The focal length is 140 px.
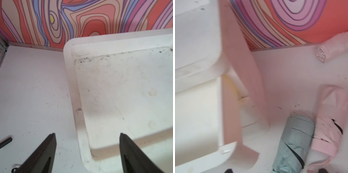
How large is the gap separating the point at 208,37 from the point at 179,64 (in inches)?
2.26

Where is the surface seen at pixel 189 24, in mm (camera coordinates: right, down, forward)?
(-129, -103, 281)

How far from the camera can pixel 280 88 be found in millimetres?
442

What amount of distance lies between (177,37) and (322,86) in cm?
35.9

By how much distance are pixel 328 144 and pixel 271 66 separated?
30.3cm

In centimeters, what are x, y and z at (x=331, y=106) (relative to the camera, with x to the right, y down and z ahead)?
(16.7, 4.4, 31.7)

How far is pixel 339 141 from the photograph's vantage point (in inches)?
11.44

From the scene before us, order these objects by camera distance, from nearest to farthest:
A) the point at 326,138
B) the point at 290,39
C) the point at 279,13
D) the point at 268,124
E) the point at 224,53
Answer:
the point at 224,53 < the point at 326,138 < the point at 268,124 < the point at 279,13 < the point at 290,39

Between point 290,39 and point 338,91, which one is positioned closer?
point 338,91

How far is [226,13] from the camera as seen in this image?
27.0 cm

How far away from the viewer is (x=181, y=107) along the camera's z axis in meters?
0.283

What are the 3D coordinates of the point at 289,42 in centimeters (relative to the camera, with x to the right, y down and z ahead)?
(11.1, -15.9, 55.8)

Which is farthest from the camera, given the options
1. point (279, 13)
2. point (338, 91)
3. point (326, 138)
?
point (279, 13)

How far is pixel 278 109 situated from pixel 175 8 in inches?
12.43

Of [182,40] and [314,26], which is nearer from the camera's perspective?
[182,40]

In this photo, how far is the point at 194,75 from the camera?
20.1 cm

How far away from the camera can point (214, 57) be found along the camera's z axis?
198mm

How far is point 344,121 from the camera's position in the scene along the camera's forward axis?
30.4 cm

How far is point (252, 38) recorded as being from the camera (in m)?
0.582

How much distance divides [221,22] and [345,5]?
398 mm

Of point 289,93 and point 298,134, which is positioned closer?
point 298,134

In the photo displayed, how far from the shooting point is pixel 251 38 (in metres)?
0.582

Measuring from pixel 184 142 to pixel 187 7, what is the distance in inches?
9.65
